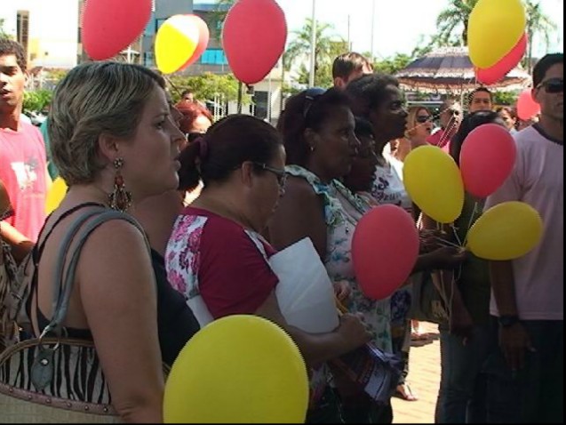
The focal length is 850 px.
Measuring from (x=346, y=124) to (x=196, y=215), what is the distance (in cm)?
97

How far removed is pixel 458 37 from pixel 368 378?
886 inches

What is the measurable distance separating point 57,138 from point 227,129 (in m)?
0.73

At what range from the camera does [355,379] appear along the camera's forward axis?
2412 millimetres

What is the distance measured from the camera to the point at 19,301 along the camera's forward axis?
6.00ft

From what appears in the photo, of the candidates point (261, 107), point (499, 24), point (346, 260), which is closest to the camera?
point (346, 260)

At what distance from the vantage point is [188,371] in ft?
3.72

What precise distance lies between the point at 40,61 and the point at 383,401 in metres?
55.8

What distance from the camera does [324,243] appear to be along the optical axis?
293 centimetres

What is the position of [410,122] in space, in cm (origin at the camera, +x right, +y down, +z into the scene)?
(106, -75, 710)

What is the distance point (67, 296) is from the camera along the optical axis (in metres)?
1.60

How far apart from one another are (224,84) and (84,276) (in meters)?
28.9

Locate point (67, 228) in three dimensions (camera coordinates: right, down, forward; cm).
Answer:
(-42, 3, 165)

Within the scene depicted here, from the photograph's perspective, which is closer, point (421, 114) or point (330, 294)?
point (330, 294)

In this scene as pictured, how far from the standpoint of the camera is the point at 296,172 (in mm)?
2924

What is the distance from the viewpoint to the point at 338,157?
10.2 feet

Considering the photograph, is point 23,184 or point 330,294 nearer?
point 330,294

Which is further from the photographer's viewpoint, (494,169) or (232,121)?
(494,169)

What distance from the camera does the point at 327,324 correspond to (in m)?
2.23

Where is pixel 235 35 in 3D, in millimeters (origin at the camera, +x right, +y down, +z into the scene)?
(-222, -819, 3928)

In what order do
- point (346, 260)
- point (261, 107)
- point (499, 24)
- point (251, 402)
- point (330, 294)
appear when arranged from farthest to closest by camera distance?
point (261, 107) > point (499, 24) > point (346, 260) > point (330, 294) > point (251, 402)

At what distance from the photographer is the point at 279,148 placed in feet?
7.98

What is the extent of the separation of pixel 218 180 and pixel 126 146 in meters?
0.68
